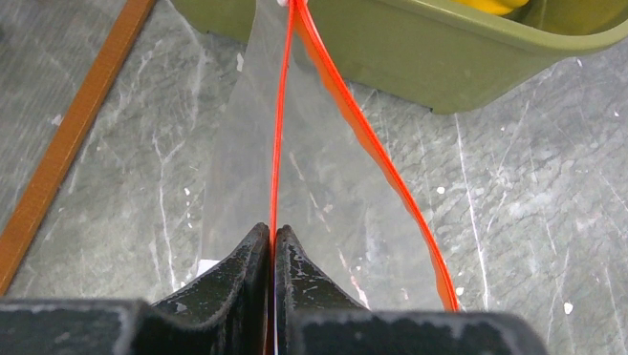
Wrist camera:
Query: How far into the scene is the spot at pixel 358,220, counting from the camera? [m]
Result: 0.384m.
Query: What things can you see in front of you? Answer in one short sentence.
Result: I can see a clear plastic bag or sheet with orange-red edging, an olive-green bin with something yellow in it, a brown strip and a grey marbled surface.
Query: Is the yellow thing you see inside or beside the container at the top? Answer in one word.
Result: Inside
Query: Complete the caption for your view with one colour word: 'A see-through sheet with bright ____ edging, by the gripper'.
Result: Orange
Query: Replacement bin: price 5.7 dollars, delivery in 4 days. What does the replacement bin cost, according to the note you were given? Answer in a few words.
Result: 5.7 dollars
